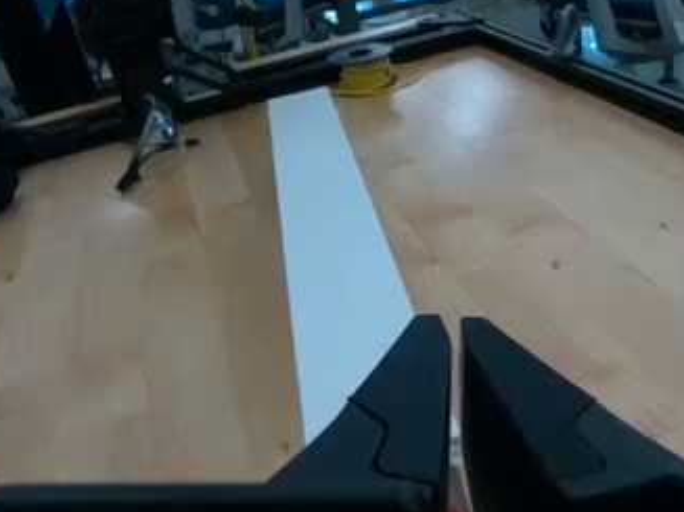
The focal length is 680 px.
The depth of the surface at (350,44) is 80.7 cm.
Measured from the camera, the farther of the surface at (463,15) and the surface at (358,233) is the surface at (463,15).
Depth-wise, of the surface at (233,400) and the surface at (655,38), the nearer is the surface at (233,400).
The surface at (616,362) is at a depth of 30.2 cm.
The distance between the lens and the surface at (419,30) is 80.6 cm.
